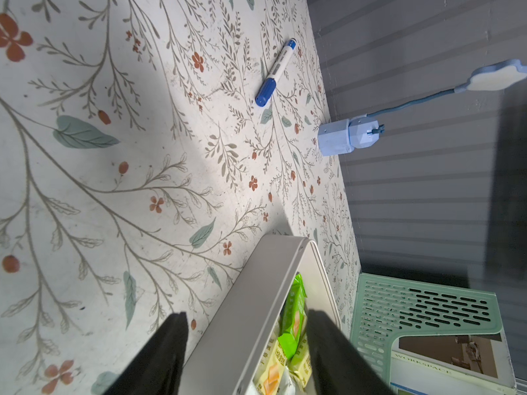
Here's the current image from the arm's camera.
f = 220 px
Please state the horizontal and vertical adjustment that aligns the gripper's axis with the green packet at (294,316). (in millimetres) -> Go 63 mm right and 162 mm down.
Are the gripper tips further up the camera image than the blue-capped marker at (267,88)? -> No.
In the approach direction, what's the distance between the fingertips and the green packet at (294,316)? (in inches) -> Something like 4.8 in.
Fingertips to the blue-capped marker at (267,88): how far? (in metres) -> 0.248 m.
